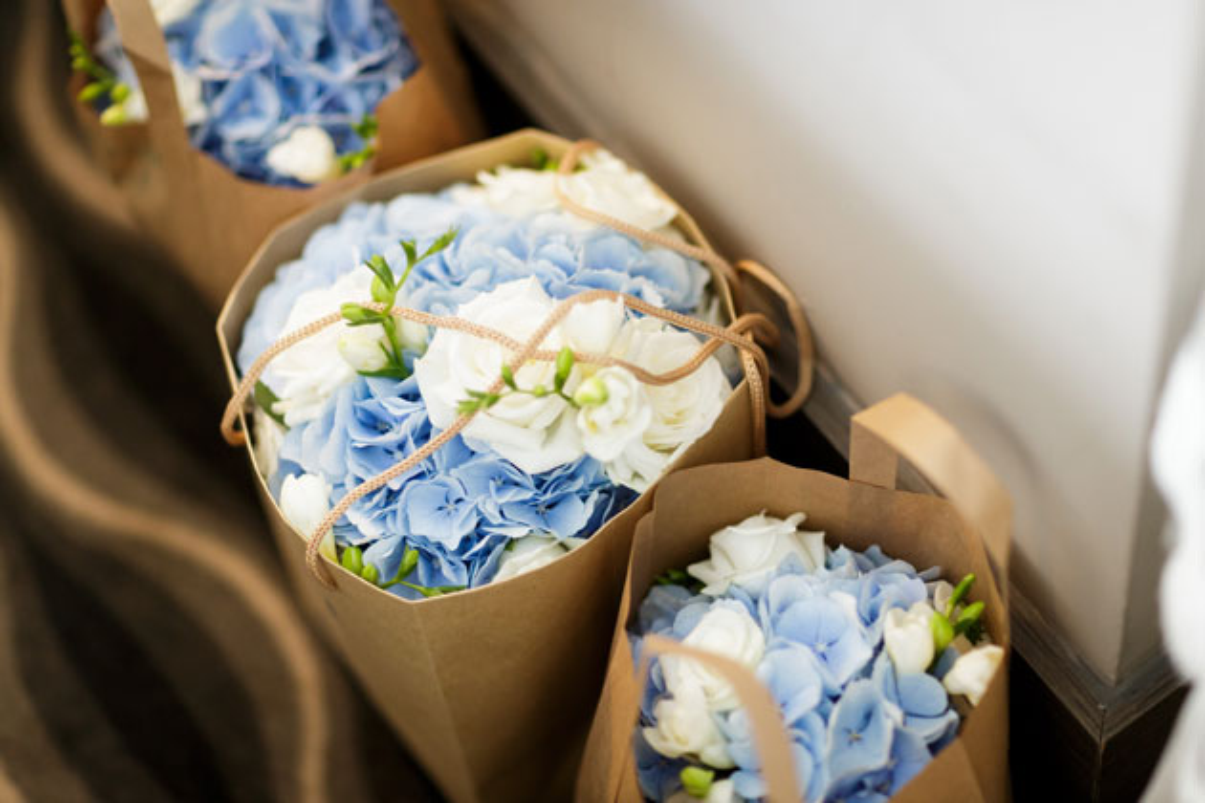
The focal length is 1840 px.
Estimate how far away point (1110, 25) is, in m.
0.795
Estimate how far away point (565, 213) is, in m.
1.088
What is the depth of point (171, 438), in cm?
138.1
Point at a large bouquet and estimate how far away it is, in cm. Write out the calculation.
Pixel: (448, 373)
Edges: (272, 488), (697, 262)
Apparent size = √((697 - 272)² + (488 - 262)²) = 481 px
Actual size ≈ 26.0 cm
Distance = focal length × actual size / apparent size = 1840 × 26.0 / 481 = 99.5 cm
